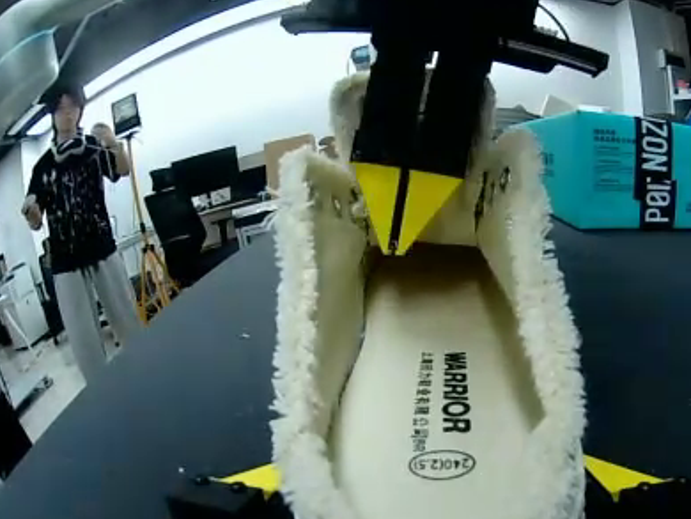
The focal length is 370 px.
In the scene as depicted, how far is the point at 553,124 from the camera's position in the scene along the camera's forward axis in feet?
1.35

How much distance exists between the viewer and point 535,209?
9.9 centimetres

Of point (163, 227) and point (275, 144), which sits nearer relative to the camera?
point (275, 144)

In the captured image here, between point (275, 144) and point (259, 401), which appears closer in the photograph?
point (259, 401)

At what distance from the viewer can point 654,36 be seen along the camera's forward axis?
7.479 feet

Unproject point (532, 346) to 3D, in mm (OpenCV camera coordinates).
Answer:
(43, 19, 76)

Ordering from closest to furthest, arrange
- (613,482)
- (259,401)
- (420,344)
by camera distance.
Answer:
(613,482)
(420,344)
(259,401)

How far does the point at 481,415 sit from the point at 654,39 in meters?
4.33

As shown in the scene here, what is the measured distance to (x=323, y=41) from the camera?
308.5 cm

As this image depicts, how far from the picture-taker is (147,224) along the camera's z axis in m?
2.84

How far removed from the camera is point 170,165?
2891 mm

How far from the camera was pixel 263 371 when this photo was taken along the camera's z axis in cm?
20.1

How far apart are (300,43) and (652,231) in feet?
11.59

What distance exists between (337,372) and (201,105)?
12.894 feet

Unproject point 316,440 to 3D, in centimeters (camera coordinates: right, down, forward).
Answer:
(-0.7, 3.5, 6.8)

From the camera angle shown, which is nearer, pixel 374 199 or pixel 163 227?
pixel 374 199

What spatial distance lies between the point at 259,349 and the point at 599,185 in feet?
1.29

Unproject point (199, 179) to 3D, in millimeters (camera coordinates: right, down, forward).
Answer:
(-1316, -726, 3086)

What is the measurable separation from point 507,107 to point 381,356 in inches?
139.07

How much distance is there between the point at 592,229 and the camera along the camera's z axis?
0.37m

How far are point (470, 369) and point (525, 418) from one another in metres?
0.02

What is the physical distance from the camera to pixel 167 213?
8.299 feet

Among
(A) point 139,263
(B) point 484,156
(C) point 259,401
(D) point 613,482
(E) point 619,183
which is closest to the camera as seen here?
(D) point 613,482
